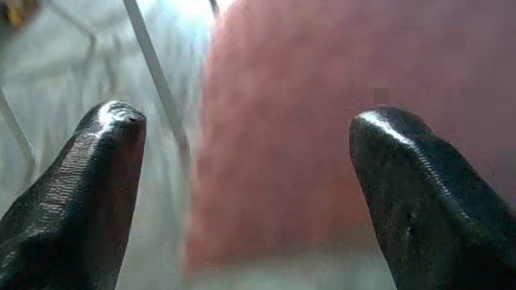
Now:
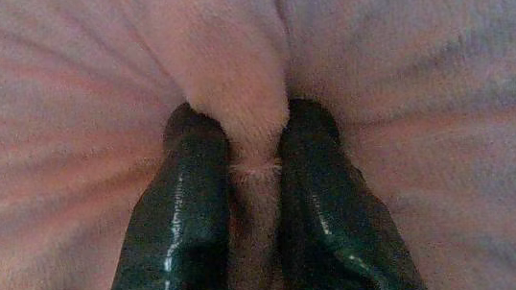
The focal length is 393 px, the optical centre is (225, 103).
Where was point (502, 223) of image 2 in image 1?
out of view
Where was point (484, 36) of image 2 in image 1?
out of view
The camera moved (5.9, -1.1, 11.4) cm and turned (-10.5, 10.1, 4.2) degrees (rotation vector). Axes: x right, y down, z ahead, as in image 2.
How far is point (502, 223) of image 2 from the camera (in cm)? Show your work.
In image 1: out of view, so can't triangulate
Estimated depth: about 7.4 cm
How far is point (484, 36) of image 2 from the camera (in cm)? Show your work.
In image 1: out of view, so can't triangulate
Estimated depth: about 7.1 cm
